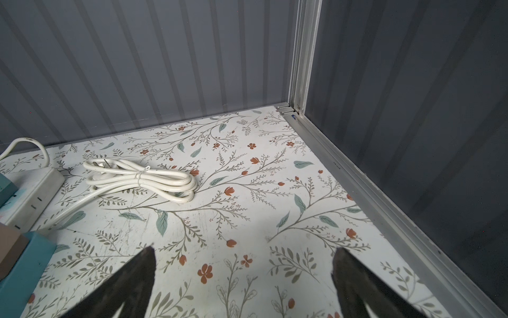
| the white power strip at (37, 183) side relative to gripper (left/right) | left |
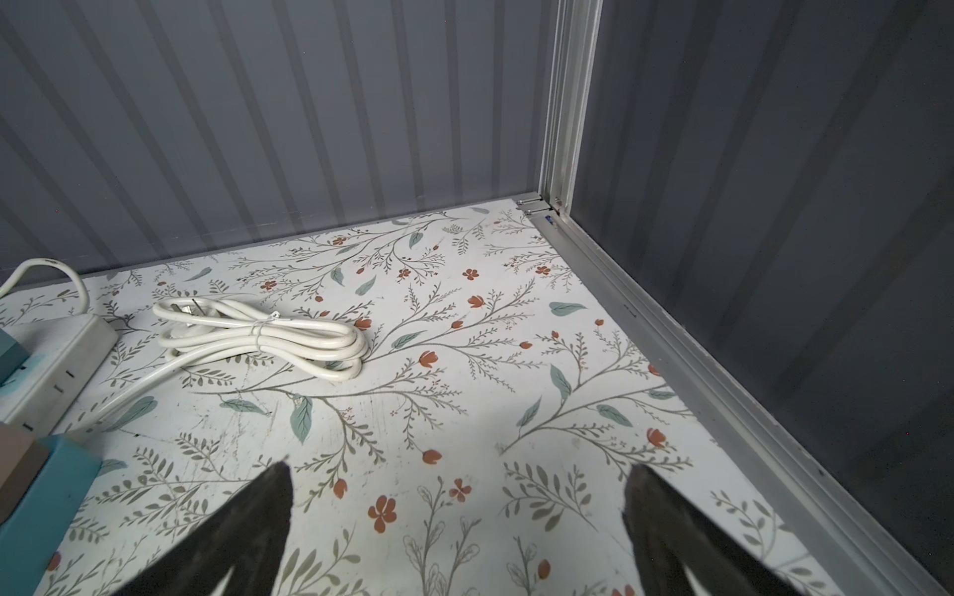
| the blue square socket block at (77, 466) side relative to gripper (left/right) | left |
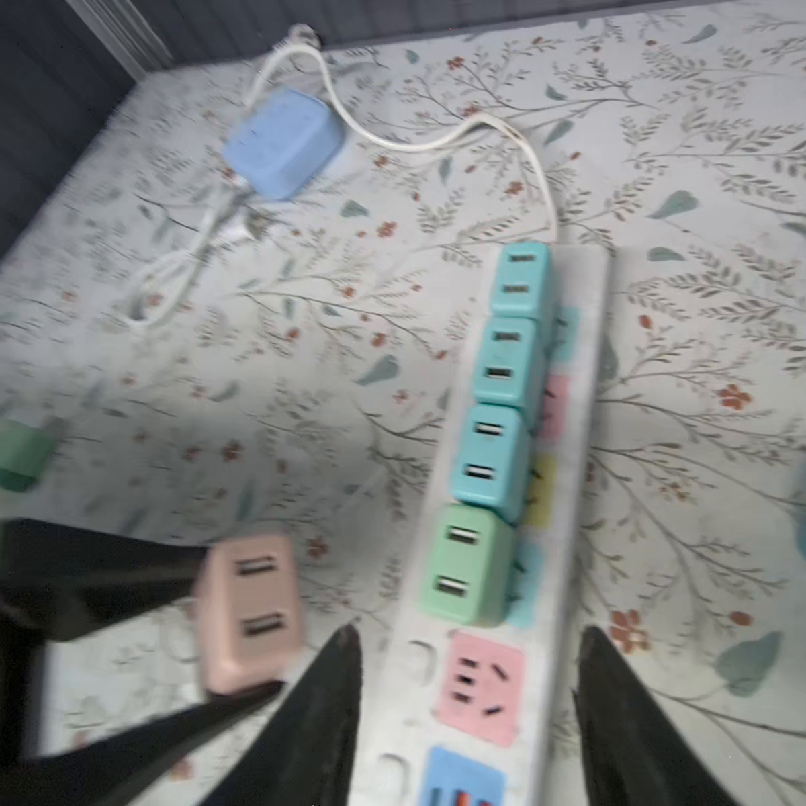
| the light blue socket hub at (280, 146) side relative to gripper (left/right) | left |
